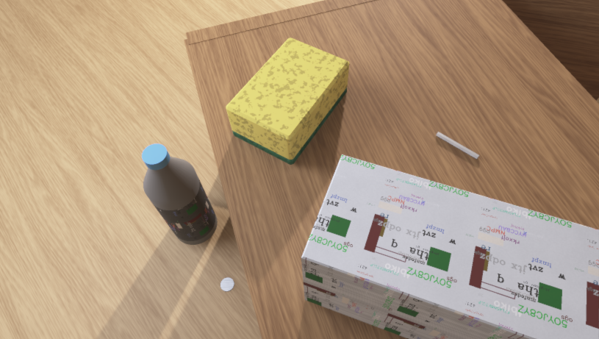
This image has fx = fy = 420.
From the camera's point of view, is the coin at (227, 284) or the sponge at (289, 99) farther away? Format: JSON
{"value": "coin"}
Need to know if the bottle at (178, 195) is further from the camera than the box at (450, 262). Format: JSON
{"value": true}
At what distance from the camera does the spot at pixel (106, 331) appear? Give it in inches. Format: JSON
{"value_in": 23.4}
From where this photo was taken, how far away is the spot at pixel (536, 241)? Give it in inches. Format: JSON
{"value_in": 8.0}
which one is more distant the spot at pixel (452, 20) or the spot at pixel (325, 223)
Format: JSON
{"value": "spot at pixel (452, 20)"}
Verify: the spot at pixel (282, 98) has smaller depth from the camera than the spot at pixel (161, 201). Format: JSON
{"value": true}
